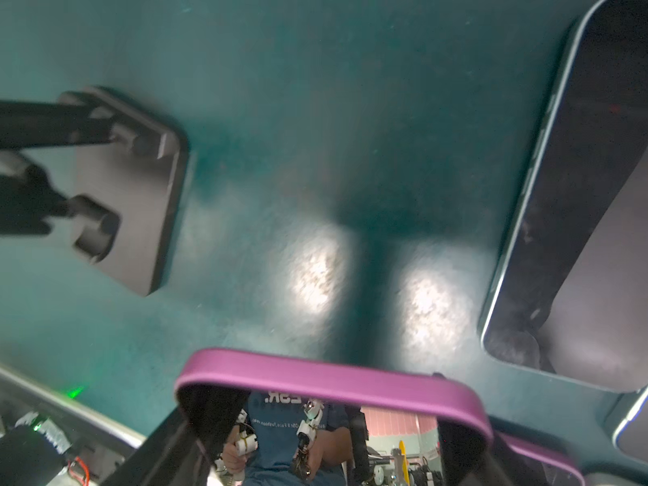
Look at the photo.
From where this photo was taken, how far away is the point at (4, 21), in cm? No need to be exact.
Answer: The point at (4, 21) sits about 17 cm away.
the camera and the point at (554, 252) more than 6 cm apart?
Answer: yes
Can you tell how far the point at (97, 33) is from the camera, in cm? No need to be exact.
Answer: 15 cm from the camera.
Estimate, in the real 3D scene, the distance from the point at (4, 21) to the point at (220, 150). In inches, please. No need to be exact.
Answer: Around 6 in.
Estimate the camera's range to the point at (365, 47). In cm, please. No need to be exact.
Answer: Roughly 12 cm from the viewpoint.
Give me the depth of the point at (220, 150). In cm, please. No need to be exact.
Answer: Looks like 16 cm.
